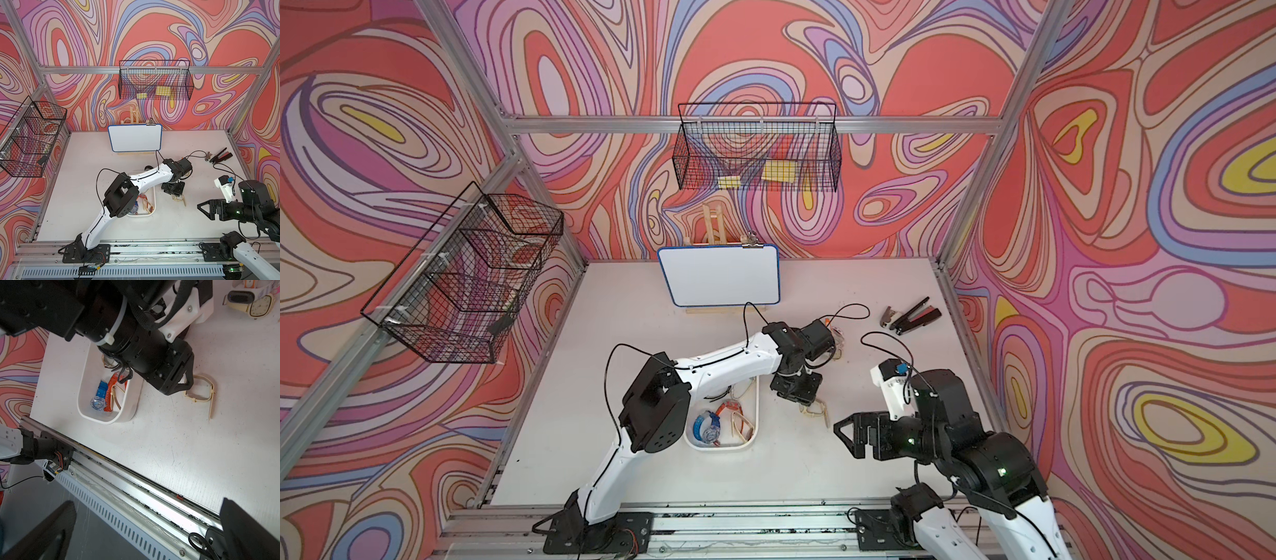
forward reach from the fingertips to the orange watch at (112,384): 349 mm.
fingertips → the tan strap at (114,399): 342 mm.
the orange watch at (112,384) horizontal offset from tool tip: Left 107 mm.
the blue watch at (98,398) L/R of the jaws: Left.
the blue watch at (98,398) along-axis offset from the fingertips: 314 mm.
